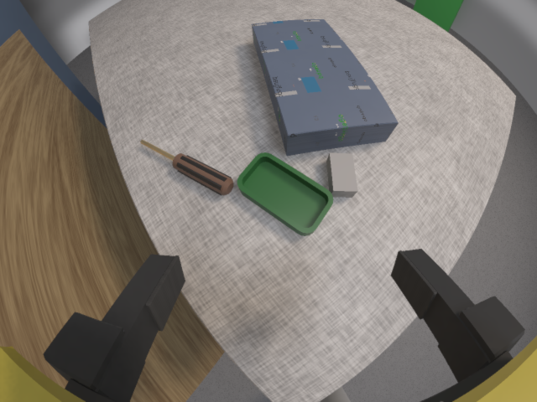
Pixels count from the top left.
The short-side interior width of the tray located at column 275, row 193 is 3.8 cm.
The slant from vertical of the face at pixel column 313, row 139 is 0°.
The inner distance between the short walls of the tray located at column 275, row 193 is 7.8 cm.
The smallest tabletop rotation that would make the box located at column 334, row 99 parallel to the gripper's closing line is 80°.
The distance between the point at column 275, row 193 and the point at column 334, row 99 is 11.7 cm.
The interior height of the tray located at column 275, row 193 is 1.1 cm.
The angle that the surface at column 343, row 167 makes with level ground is 0°.
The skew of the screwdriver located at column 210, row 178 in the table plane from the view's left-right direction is 29°.
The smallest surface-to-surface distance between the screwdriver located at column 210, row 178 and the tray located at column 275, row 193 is 0.4 cm.
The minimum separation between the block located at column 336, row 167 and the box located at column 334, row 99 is 1.3 cm.
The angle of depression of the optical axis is 71°.
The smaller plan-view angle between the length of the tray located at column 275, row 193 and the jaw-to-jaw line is 37°.
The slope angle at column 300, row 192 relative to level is 0°.
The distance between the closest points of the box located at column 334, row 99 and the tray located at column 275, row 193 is 1.4 cm.
